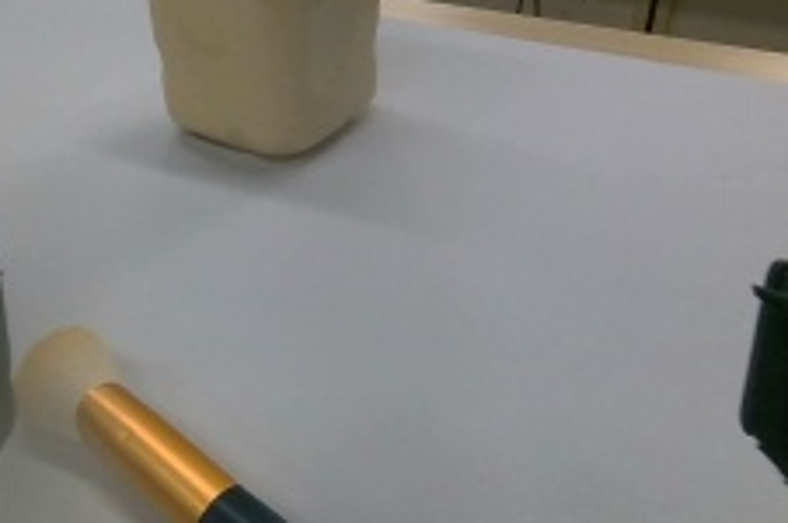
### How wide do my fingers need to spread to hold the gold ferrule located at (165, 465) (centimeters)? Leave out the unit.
1.4

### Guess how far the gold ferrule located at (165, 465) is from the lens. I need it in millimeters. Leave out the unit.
177

